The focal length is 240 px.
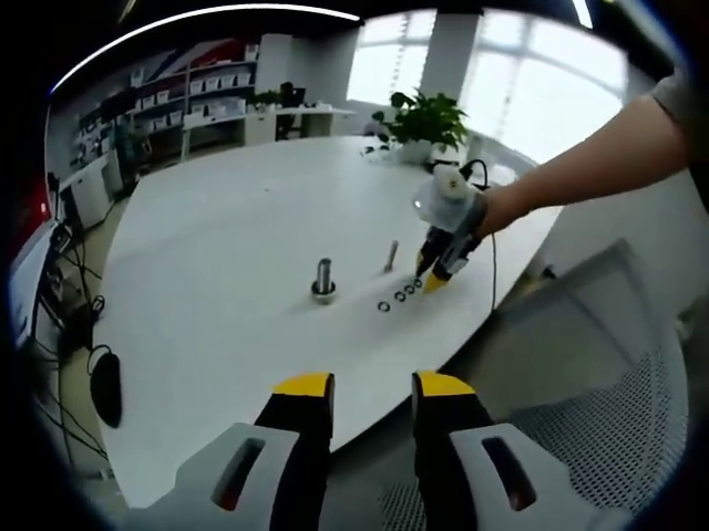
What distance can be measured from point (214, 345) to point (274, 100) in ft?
11.347

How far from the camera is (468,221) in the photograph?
26.9 centimetres

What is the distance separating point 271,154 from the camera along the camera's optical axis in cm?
83.4

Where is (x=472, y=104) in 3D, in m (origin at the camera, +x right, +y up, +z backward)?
(1.160, 1.872, -1.969)

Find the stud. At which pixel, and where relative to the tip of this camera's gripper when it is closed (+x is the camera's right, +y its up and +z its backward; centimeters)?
[322, 277], offset (-6.0, 4.2, -18.7)

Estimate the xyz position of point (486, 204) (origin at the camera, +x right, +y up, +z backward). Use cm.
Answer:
(15.4, 8.7, -27.2)

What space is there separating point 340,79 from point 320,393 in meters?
4.860

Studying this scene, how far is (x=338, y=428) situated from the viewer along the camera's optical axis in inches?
8.29

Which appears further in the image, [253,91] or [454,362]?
[253,91]

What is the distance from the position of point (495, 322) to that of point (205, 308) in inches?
18.59

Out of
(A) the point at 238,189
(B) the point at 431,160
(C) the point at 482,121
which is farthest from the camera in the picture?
(C) the point at 482,121

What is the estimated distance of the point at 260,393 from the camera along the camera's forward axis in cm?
22.2

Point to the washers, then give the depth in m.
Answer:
(399, 295), 0.371 m

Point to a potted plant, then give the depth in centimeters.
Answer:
(427, 120), 80.4 centimeters

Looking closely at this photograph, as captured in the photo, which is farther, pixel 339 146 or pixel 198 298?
pixel 339 146

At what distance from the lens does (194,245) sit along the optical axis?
37.5 centimetres

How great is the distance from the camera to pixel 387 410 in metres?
0.234

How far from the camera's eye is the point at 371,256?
43.3cm

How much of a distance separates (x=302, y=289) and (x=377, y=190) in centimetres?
43.2

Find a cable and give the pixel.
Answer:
(493, 277)

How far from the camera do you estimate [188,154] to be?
9.597ft
